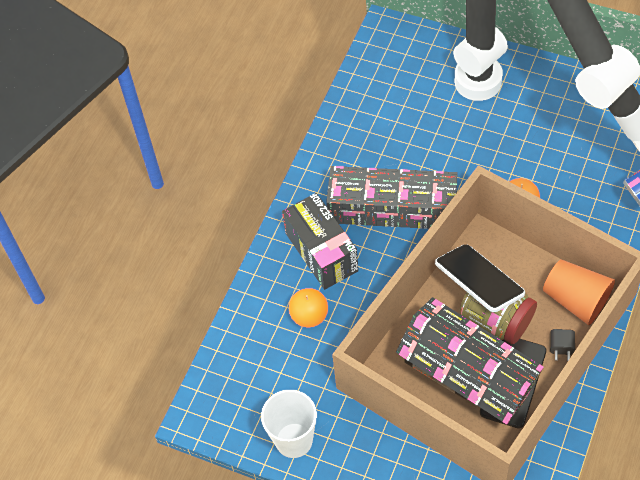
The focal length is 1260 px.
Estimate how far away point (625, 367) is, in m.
2.588
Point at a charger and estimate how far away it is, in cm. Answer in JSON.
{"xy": [562, 342], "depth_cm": 192.7}
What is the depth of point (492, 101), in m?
2.206
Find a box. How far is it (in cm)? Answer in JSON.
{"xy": [389, 196], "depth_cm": 204.0}
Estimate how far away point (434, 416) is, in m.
1.780
